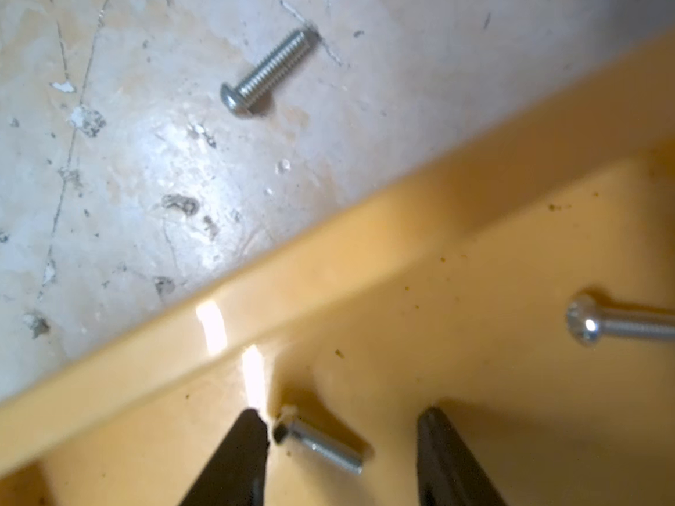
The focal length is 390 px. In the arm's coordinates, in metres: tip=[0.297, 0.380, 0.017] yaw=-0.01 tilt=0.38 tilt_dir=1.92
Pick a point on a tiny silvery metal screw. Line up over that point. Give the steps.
Tiny silvery metal screw: pixel (272, 69)
Going straight down, the gripper lands at: (338, 428)
Error right in the picture ~ -0.017 m
Error up in the picture ~ 0.081 m
Picture right, in the arm's axes = (cos(yaw), sin(yaw)) = (cos(-0.01), sin(-0.01)) = (1.000, -0.010)
Picture up, in the arm's axes = (-sin(yaw), cos(yaw)) = (0.010, 1.000)
Move = error right * picture right + error up * picture up = -0.017 * (1.000, -0.010) + 0.081 * (0.010, 1.000) = (-0.016, 0.081) m
Target = tip + move = (0.297, 0.380) + (-0.016, 0.081) = (0.281, 0.461) m
Distance to move = sqrt((-0.016)**2 + 0.081**2) = 0.083 m
Lined up before the move (within 0.02 m)? 0.083 >= 0.02, so no
